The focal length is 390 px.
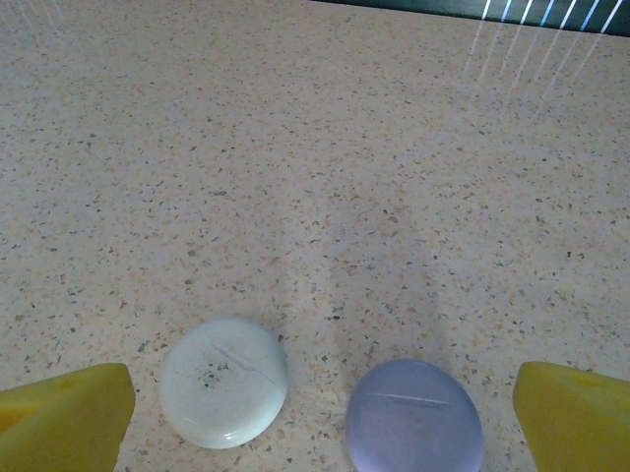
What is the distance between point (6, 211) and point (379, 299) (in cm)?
21.4

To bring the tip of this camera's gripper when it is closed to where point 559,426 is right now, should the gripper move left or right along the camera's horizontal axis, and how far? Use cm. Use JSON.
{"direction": "right", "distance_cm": 4.8}

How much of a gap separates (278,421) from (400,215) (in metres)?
0.126

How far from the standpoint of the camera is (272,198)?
226 mm

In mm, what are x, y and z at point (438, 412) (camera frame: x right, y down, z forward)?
(43, 61, 136)

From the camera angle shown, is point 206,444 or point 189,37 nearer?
point 206,444

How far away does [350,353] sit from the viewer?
17.0 cm

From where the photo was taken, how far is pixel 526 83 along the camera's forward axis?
12.12 inches

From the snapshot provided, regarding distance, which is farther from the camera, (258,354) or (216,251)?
(216,251)

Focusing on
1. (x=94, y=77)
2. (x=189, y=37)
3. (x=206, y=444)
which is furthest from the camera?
(x=189, y=37)

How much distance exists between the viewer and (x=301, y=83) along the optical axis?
302mm

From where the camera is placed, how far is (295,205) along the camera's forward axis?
0.223m

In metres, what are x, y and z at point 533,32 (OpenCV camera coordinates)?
(0.205, -0.196, 0.361)

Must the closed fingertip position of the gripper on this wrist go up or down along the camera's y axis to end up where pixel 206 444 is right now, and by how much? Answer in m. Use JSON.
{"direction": "down", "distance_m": 0.038}

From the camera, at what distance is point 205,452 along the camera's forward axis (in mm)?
145

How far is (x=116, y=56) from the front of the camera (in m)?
0.324

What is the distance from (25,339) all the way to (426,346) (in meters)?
0.180

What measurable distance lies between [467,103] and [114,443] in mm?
297

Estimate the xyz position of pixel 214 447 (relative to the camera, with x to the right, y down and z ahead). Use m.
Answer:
(-0.036, 0.074, 0.136)

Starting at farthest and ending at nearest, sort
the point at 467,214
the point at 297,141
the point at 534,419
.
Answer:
1. the point at 297,141
2. the point at 467,214
3. the point at 534,419

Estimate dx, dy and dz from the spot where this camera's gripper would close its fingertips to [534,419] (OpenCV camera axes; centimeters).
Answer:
(4.8, 0.6, -0.7)

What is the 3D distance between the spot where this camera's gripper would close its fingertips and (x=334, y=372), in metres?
0.075

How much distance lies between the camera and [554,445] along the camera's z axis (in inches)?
3.09

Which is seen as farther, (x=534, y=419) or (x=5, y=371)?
(x=5, y=371)

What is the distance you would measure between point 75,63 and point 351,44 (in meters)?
0.235

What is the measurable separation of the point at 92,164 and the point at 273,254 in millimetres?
137

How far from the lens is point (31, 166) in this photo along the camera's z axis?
0.240 m
